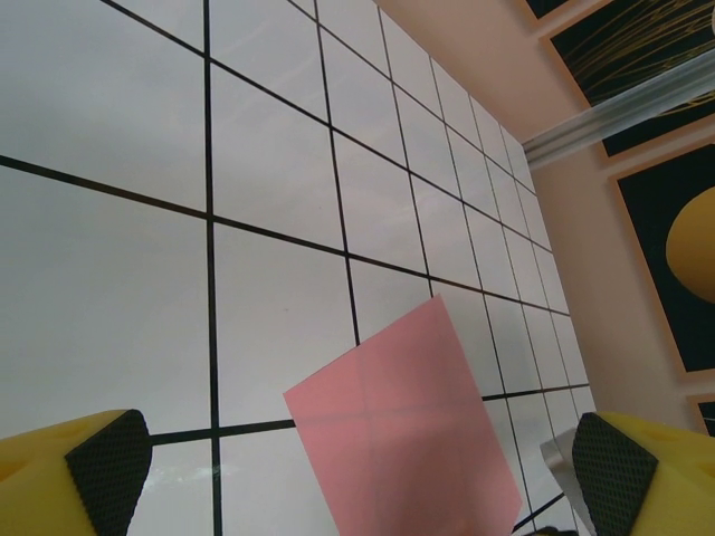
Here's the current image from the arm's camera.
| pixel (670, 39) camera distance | 0.589 m |
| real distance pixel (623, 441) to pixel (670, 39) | 0.721 m |
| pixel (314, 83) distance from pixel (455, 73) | 0.326 m |
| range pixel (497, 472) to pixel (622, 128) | 0.618 m |
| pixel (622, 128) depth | 0.708 m |
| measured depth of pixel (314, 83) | 0.322 m |
